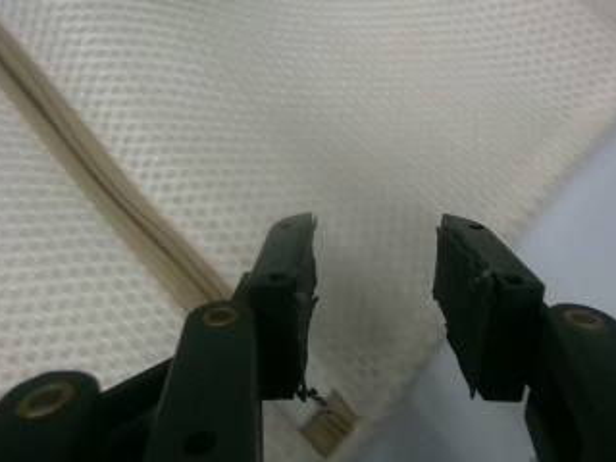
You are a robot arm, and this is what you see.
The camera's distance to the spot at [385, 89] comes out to 6 in.
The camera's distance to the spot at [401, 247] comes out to 5 in.
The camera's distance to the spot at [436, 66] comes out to 6 in.
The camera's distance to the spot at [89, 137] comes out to 6 in.
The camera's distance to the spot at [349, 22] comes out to 6 in.
